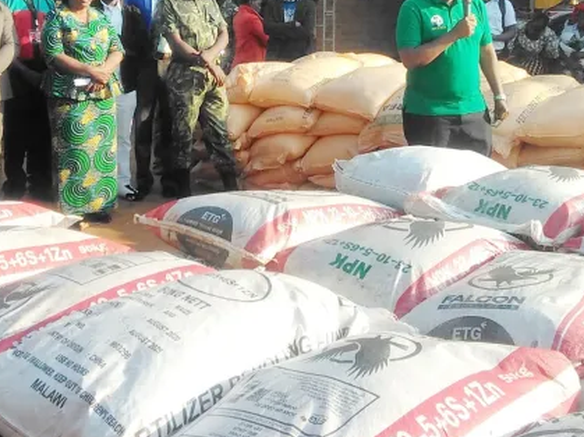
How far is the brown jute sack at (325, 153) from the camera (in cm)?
572.3
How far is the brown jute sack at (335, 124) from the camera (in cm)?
565.6
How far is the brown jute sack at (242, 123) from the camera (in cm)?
601.6
